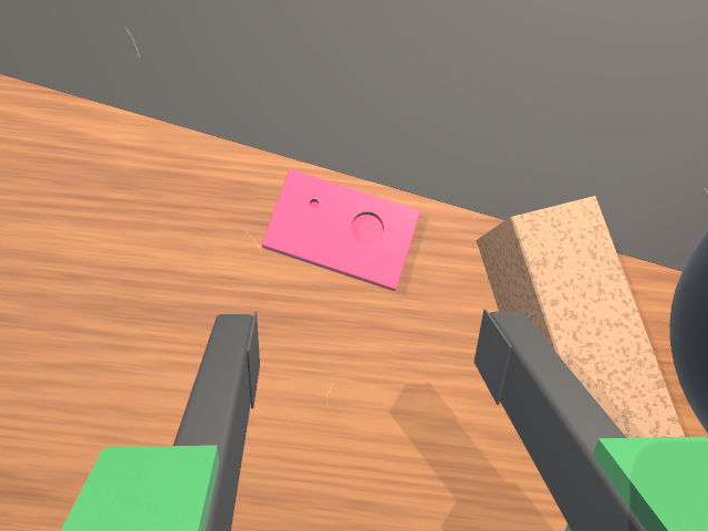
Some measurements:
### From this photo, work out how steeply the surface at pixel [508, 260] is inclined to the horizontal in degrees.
Approx. 90 degrees.

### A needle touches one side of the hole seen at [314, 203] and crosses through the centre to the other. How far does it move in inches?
Approx. 0.2 inches.

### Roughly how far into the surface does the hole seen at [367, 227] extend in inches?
Approx. 0.2 inches.

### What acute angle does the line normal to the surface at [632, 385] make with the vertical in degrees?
Approx. 0 degrees.

